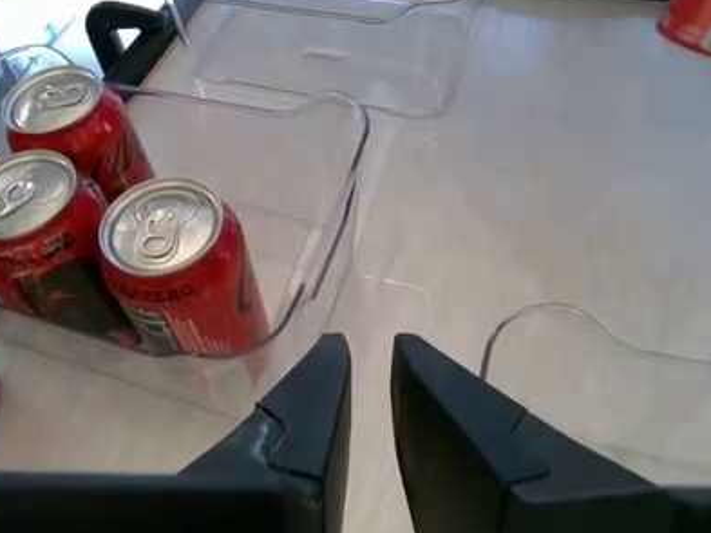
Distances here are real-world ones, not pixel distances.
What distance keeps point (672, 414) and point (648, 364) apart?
0.030 meters

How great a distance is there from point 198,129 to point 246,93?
0.055 metres

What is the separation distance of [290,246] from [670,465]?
248 mm

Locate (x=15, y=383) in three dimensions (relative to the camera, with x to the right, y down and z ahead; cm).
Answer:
(-20.9, 7.2, 34.0)

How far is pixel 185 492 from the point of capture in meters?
0.034

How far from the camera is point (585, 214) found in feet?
1.330

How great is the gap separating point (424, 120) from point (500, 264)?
14.2cm

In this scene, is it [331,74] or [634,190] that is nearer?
[634,190]

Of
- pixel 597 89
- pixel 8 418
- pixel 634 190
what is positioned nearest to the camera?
pixel 8 418

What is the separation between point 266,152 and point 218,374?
210 mm

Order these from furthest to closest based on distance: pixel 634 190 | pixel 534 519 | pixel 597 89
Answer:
pixel 597 89 → pixel 634 190 → pixel 534 519

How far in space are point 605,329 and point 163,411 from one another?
0.858 ft

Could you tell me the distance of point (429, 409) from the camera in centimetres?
7.9

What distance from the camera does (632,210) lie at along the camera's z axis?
1.334ft

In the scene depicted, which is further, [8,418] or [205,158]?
[205,158]

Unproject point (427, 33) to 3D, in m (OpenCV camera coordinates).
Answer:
(0.062, -0.206, 0.523)

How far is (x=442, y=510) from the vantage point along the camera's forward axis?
0.249ft

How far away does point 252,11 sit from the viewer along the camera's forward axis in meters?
0.554

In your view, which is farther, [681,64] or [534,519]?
[681,64]

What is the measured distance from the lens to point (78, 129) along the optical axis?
0.935 feet

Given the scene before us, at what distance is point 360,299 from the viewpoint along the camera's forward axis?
371 millimetres

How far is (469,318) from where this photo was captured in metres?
0.363

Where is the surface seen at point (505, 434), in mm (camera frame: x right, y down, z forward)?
(17, 19, 70)
